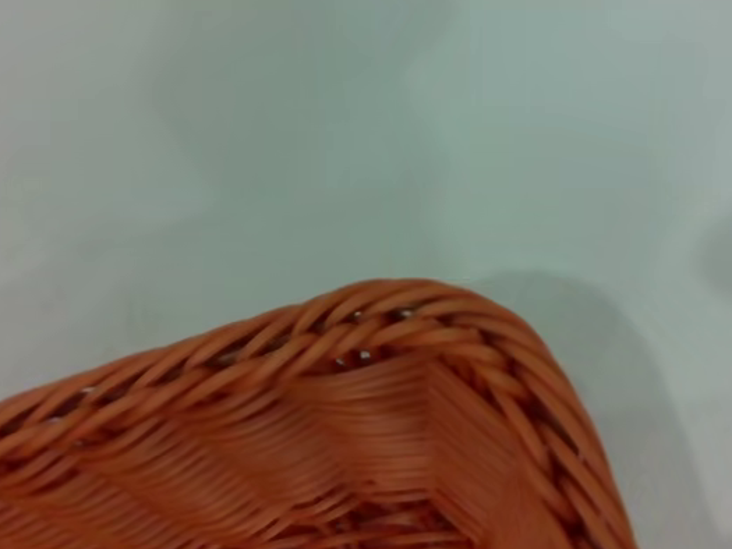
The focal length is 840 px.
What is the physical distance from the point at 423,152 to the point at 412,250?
0.123ft

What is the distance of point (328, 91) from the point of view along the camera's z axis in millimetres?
316

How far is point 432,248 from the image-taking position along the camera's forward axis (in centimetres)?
29.6

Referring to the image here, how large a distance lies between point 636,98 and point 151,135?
0.179 meters

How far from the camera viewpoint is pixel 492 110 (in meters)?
0.307

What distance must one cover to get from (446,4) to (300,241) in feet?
0.352

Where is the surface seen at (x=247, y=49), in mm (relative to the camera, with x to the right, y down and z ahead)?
(-45, -86, 324)

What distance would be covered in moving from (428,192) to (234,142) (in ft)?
0.246

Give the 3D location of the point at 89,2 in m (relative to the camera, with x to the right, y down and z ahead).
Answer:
(-0.108, -0.107, 0.336)

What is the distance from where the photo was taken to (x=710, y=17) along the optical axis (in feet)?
1.006

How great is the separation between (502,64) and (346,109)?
6.0 centimetres

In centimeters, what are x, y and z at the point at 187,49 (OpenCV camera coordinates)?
(-6.8, -8.7, 32.6)

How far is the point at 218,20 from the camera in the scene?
12.91 inches

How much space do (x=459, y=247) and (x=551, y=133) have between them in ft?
0.178

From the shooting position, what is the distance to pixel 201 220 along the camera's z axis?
0.308 m

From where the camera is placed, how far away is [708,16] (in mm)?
307

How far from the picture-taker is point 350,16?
322mm

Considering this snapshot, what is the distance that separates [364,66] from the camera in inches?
12.48
